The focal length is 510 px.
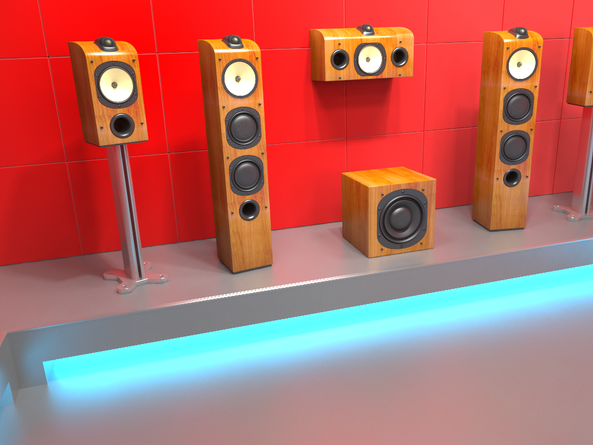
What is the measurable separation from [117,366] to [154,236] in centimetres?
84

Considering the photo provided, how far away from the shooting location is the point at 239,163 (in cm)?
227

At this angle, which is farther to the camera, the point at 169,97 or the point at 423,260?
the point at 169,97

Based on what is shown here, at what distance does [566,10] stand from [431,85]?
99cm

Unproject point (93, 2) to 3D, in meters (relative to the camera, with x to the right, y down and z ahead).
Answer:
(-0.95, -1.03, 2.42)

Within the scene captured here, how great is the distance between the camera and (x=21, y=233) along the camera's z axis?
8.56ft

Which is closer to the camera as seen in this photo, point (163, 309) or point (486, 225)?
point (163, 309)

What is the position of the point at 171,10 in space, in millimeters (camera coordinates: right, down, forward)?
(-613, -1041, 2521)

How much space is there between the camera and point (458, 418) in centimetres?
176

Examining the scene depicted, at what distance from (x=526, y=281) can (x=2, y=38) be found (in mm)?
2870

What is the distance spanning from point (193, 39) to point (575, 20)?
2.35 metres

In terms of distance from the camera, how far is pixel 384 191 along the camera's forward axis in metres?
2.44

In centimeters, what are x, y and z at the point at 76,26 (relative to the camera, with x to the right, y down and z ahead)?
(-104, -92, 242)

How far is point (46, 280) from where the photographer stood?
2416 mm

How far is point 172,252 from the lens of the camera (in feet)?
8.89

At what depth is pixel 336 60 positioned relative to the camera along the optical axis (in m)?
2.82

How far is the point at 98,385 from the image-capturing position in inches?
79.7

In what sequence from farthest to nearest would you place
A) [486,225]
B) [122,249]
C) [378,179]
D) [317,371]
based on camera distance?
[486,225] > [378,179] > [122,249] > [317,371]

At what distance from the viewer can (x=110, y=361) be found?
2186mm

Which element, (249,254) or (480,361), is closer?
(480,361)

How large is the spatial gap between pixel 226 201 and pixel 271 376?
30.5 inches

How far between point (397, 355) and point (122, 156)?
143cm

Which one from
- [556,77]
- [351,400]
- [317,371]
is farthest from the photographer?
[556,77]
